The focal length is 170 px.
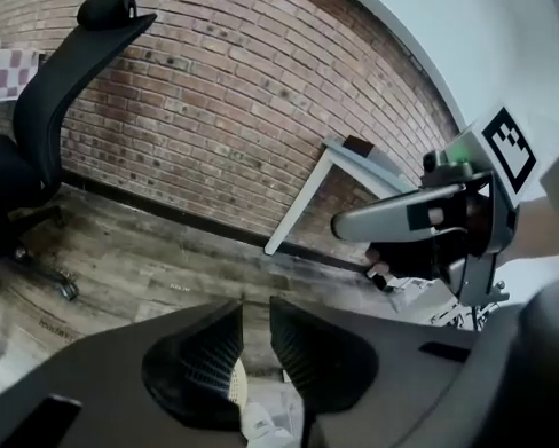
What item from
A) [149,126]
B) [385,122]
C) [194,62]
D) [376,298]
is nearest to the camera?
[194,62]

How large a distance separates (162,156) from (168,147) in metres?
0.062

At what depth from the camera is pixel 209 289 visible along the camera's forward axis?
731 mm

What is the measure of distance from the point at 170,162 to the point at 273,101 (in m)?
0.574

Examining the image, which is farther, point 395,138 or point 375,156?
point 395,138

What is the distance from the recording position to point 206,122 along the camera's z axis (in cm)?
65.3

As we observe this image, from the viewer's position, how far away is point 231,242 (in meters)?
1.049

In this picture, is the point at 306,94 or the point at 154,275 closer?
the point at 154,275

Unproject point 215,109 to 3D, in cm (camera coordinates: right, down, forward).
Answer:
(-26.6, -50.5, 63.1)

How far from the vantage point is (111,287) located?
46.6cm

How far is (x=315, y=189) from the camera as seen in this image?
93.1 centimetres

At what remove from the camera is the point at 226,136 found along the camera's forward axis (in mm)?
715

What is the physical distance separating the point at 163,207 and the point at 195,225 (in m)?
0.214

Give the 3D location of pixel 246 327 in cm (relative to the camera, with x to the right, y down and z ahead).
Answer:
(-13.1, 45.5, 69.0)

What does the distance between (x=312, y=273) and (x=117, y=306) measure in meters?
1.137

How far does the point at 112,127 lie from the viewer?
0.527 meters

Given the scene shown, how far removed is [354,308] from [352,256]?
0.441 m

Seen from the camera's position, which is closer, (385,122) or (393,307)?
(385,122)

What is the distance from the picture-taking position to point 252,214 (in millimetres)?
1006

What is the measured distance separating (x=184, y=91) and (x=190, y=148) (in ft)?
0.865

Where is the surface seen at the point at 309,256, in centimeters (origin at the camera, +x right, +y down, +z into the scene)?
(23.1, 24.3, 130.9)

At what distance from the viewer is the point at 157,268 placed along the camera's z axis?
0.651m

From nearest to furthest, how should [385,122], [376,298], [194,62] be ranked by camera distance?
[194,62]
[385,122]
[376,298]
